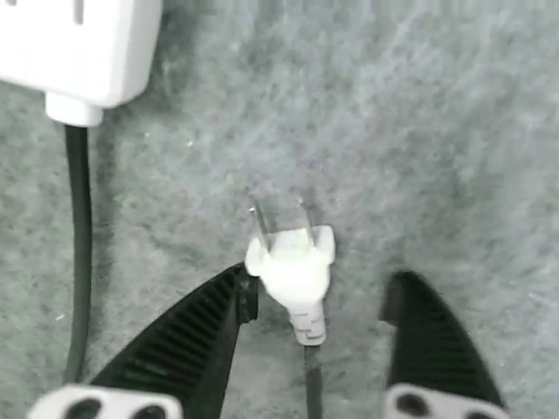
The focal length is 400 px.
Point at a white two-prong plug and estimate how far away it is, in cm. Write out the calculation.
Pixel: (292, 261)
Endpoints: (246, 267), (329, 276)
Size in the image = sqrt((329 - 246)**2 + (276 - 267)**2) = 83 px
Real size ~ 2.5 cm
Depth = focal length * real size / size in the image = 400 * 2.5 / 83 = 12.0 cm
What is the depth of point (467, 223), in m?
0.122
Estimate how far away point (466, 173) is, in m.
0.115
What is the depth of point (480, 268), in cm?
13.0
